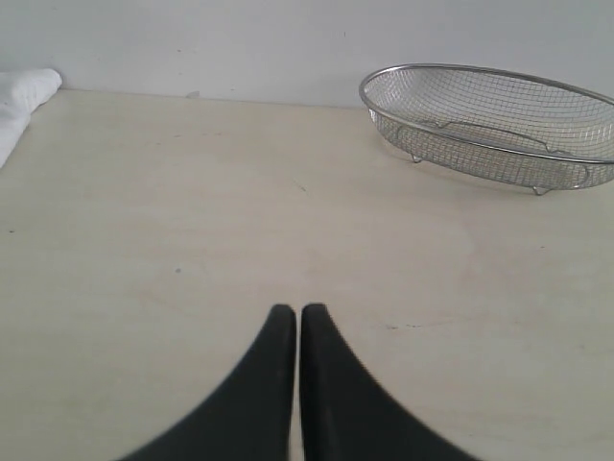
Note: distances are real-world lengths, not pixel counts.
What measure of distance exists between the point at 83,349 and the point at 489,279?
31.0cm

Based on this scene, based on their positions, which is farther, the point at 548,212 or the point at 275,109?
the point at 275,109

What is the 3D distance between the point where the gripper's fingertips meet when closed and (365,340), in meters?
0.227

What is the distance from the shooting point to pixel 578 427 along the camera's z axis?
285 mm

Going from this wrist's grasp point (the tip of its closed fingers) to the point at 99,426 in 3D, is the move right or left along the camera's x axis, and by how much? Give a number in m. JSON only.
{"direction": "left", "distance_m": 0.120}

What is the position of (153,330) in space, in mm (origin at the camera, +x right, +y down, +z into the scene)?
(-109, 85, 339)

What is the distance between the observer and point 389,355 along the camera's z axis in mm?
324

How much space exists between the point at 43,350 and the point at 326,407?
1.036 feet

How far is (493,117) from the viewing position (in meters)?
0.619

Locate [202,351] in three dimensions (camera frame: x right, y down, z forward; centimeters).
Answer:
(-7.0, 9.6, 32.5)

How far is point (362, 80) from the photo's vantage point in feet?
2.090

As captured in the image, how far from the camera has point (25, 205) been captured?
46.1 cm

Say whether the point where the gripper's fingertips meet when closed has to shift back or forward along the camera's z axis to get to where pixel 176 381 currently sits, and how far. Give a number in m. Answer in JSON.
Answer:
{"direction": "forward", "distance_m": 0.186}

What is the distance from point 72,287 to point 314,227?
0.207m

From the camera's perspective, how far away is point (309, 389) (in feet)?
0.294

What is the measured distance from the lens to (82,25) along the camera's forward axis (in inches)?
24.97

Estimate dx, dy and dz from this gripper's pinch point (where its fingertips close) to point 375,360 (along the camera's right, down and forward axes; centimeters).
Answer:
(4.8, 6.9, 20.0)

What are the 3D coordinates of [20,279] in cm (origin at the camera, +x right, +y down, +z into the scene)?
(-22.6, 5.4, 37.9)

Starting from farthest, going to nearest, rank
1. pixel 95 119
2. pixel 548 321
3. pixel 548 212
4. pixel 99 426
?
1. pixel 95 119
2. pixel 548 212
3. pixel 548 321
4. pixel 99 426

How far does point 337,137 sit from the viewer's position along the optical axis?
1.950ft

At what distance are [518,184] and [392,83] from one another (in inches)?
8.33

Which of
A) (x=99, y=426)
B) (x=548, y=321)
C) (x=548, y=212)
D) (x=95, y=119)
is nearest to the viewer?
(x=99, y=426)

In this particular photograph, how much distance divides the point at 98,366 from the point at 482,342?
10.31 inches

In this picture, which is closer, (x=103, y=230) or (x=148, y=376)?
(x=148, y=376)

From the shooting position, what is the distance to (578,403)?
0.298 metres

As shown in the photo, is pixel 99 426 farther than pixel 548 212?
No

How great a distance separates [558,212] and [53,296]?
458mm
